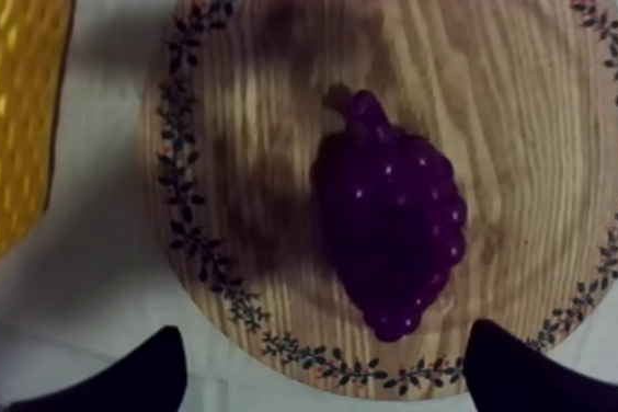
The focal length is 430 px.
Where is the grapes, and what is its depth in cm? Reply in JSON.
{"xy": [391, 230], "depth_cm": 23.1}
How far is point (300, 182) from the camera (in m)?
0.260
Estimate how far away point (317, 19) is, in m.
0.238
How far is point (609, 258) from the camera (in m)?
0.269
